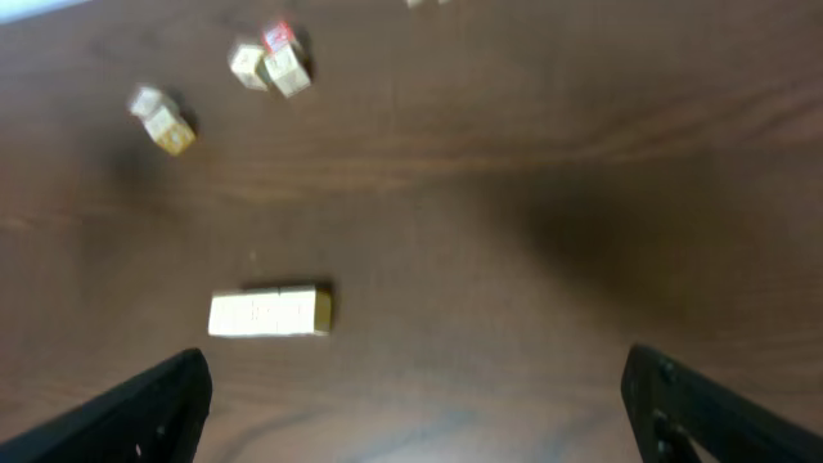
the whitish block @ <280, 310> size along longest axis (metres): 0.10
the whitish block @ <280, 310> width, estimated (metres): 0.03
